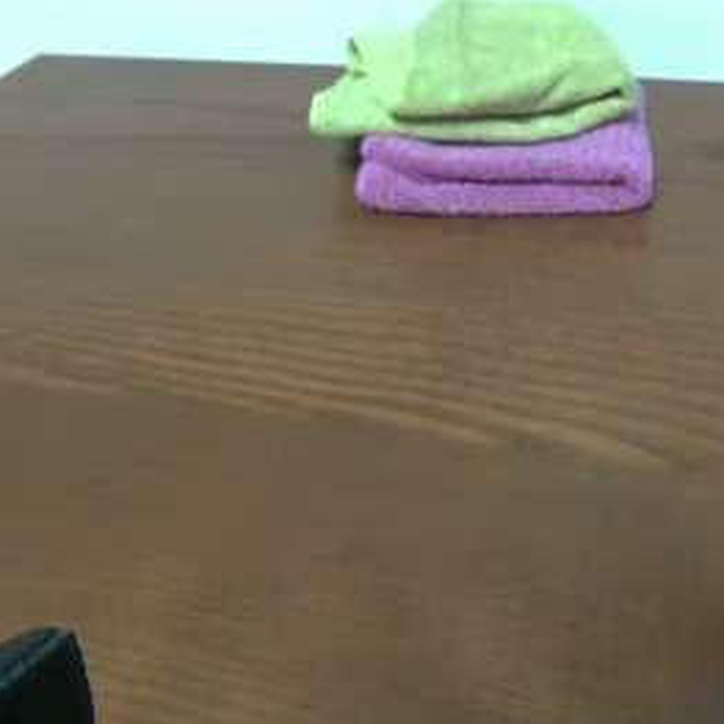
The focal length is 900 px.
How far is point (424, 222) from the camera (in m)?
0.47
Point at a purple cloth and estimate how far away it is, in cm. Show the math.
Location: (581, 172)
Edges: (357, 191), (650, 155)
Size in pixels = √((650 − 357)² + (191 − 155)²) = 295 px
Real size ≈ 15.3 cm
Distance = focal length × real size / size in pixels = 900 × 15.3 / 295 = 46.7 cm
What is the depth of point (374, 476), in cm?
33.3
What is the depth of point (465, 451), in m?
0.34
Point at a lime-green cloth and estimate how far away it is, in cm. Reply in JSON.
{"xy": [507, 70], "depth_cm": 47.6}
